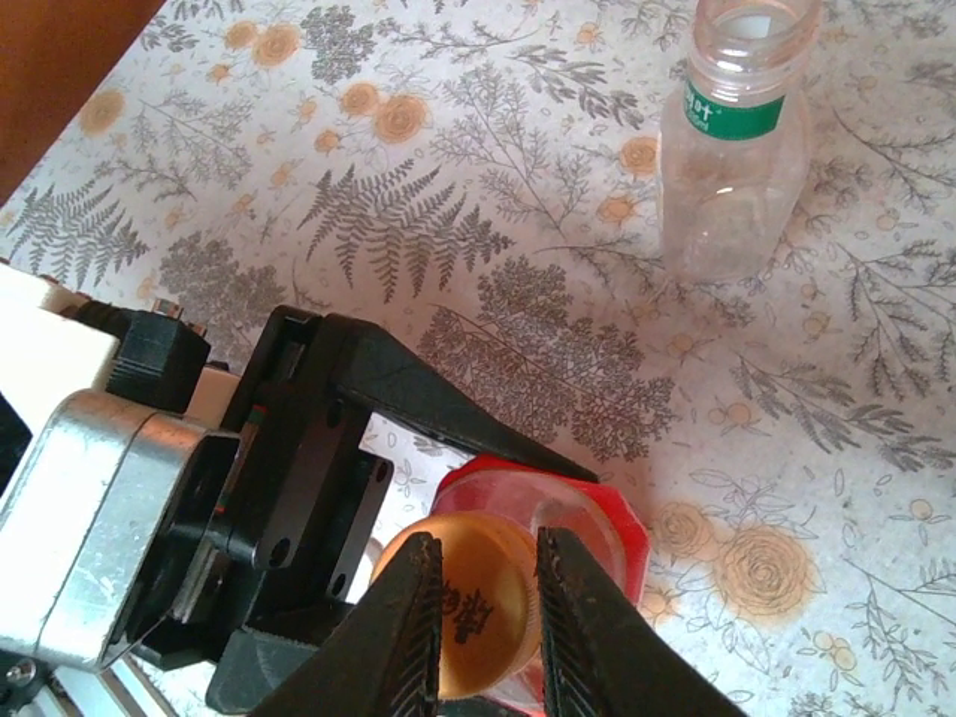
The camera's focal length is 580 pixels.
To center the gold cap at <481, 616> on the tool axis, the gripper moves 0.2 centimeters left and 0.8 centimeters down.
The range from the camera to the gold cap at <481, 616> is 9.5 centimeters.
